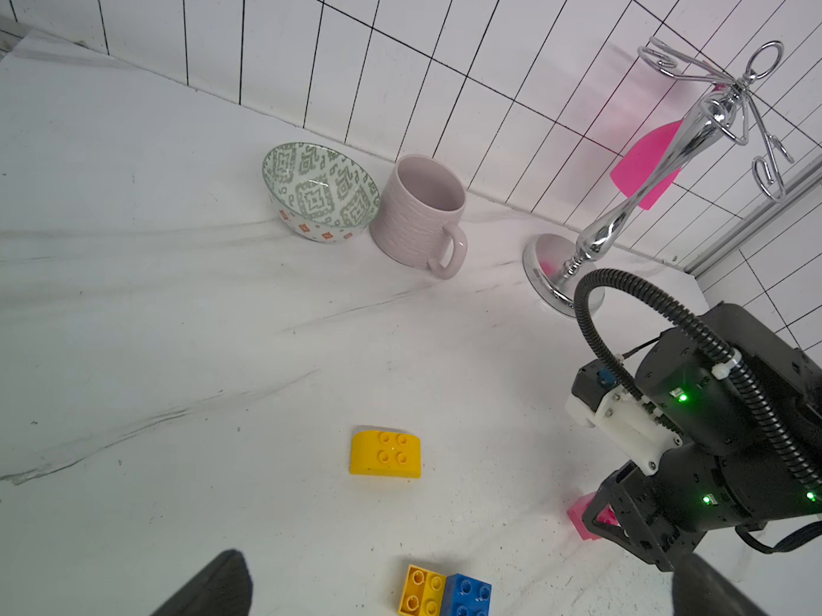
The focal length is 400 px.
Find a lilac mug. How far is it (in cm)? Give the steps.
Location: (414, 228)
Endpoints: (408, 265), (445, 167)
Size in pixels = sqrt((445 - 408)**2 + (265 - 167)**2) = 105 px
True size ~ 11.9 cm
Depth = focal length * true size / size in pixels = 400 * 11.9 / 105 = 45.3 cm
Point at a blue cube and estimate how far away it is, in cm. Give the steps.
Location: (465, 606)
Endpoints: (441, 600), (489, 608)
Size in pixels = sqrt((489 - 441)**2 + (608 - 600)**2) = 49 px
True size ~ 3.7 cm
Depth = focal length * true size / size in pixels = 400 * 3.7 / 49 = 30.2 cm
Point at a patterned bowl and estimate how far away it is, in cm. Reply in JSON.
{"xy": [323, 191], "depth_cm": 44.4}
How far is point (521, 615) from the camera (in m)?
0.35
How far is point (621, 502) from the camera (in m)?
0.30
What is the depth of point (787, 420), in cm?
19.8
